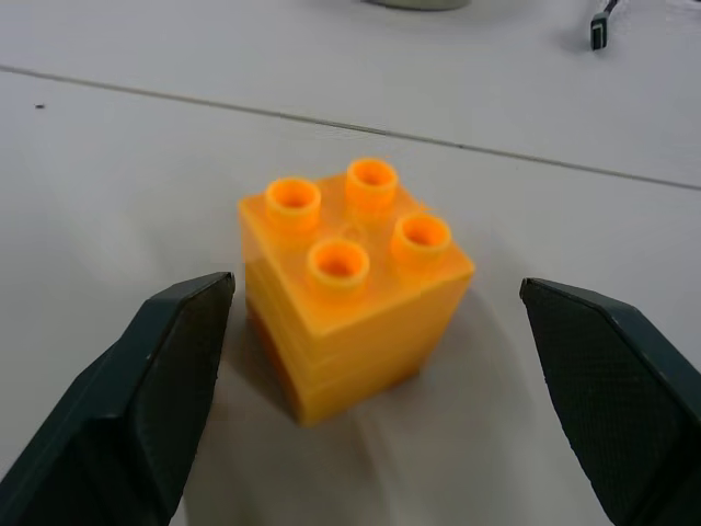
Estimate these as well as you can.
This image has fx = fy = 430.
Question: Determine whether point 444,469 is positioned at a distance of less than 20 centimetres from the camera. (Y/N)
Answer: Y

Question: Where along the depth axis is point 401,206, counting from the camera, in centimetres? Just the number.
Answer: 9.7

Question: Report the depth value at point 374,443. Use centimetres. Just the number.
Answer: 9.6

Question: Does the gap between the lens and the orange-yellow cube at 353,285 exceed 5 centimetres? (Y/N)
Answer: Y

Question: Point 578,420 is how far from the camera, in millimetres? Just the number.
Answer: 76

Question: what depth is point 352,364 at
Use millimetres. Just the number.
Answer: 86

